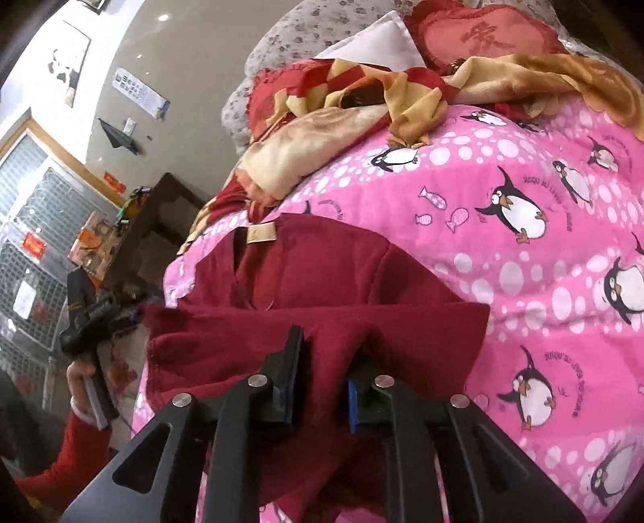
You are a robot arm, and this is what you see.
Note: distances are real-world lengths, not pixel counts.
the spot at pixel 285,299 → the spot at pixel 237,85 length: 1231 mm
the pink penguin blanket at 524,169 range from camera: 129 mm
